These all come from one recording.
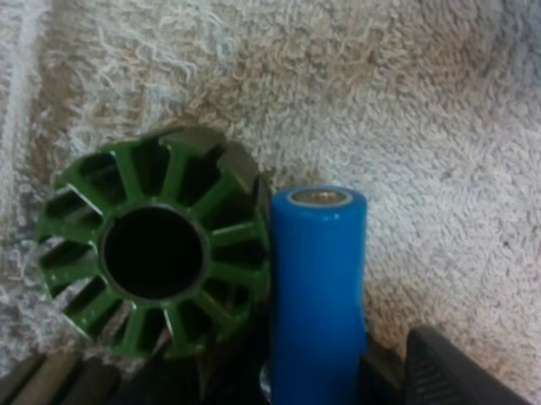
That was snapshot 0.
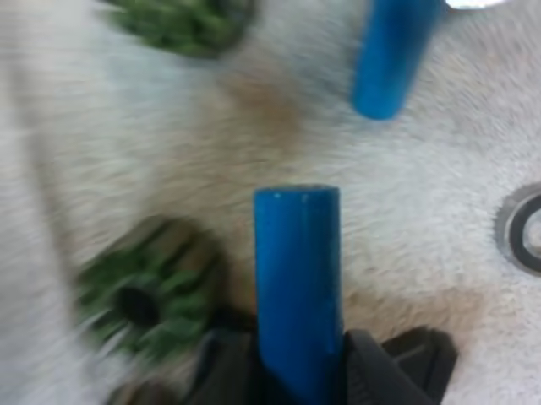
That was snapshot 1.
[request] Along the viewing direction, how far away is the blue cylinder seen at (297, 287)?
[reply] The camera is 3.4 inches from the blue cylinder seen at (297, 287).
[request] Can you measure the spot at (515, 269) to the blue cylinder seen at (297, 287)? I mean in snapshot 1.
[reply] roughly 5.1 inches
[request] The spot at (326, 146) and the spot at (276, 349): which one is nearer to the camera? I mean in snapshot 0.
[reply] The spot at (276, 349), it seems.
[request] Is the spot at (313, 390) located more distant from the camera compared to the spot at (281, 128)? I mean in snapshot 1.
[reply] No
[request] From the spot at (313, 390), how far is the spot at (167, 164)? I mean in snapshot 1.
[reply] Approximately 4.6 inches.
